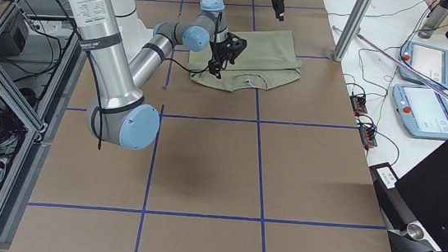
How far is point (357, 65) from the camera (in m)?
1.565
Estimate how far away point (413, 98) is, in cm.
141.1
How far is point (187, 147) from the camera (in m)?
1.161
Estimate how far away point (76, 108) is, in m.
1.268
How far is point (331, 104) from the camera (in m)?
1.286
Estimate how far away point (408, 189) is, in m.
0.972
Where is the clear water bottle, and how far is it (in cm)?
(437, 13), 164.3 cm
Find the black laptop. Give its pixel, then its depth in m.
(435, 189), 0.861 m
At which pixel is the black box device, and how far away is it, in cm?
(14, 39), 243.0 cm
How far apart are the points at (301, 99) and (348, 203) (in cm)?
47.0
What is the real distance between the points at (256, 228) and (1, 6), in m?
1.800
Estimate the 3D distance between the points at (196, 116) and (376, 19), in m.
1.334
